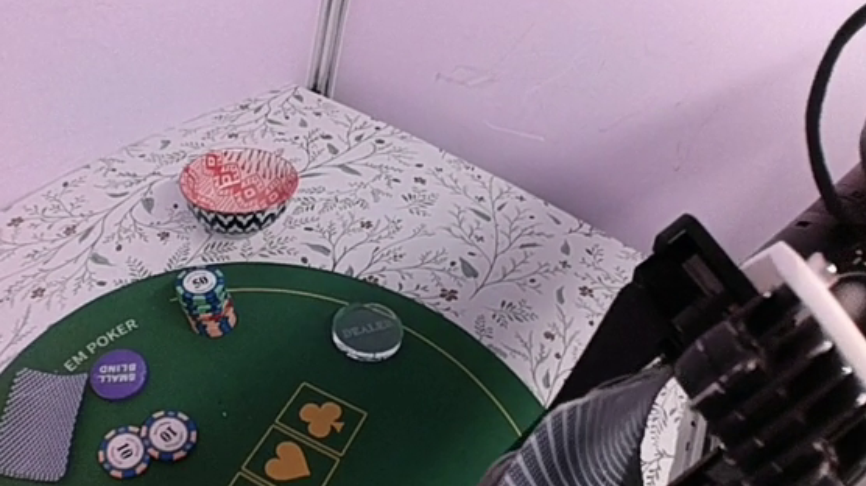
In terms of depth, which comes first from the camera: the purple disc @ 119,374 or the dealer disc @ 368,332?
Answer:
the purple disc
Verify: width of the dealer disc @ 368,332 > 2cm?
Answer:
yes
How far is it from the dealer disc @ 368,332 over to the purple disc @ 119,374?
Answer:
21cm
